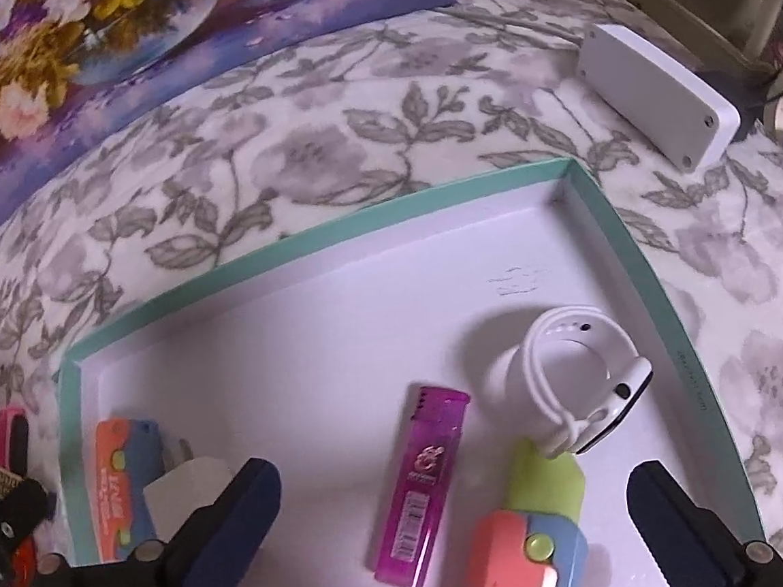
### If a tool sweeps the pink-blue-green toy knife seen at (525, 575) leftward in the camera image, does the pink-blue-green toy knife seen at (525, 575) get closer to the orange-blue toy knife seen at (123, 483)?
yes

### Which way should I slide the picture under the crop box to centre the orange-blue toy knife seen at (123, 483), right or left?
right

### If the camera had to face the white smartwatch squarely, which way would it rotate, left or right?
right

### Cutting a strip off one side of this photo to lose the white smartwatch but keep the magenta lighter, which side should I cut, left or right?
right

### I want a half-size crop that includes the pink-blue-green toy knife seen at (525, 575). Which half do I discard, left or right?
left

### Scanning the picture left to right like English text, which would you reach first, the magenta lighter or the white charger?
the white charger

